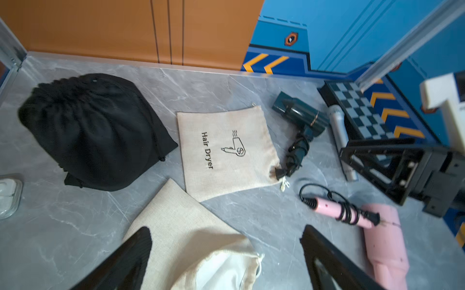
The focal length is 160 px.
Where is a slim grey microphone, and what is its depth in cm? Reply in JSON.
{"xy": [338, 125], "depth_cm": 51.0}
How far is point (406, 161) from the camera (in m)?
0.178
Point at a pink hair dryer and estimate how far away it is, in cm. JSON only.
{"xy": [382, 233], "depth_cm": 35.3}
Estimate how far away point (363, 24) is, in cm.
52.5
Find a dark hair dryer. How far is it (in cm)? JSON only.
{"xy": [302, 115], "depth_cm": 46.1}
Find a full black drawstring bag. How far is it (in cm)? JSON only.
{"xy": [90, 130], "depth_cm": 18.0}
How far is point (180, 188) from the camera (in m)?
0.332
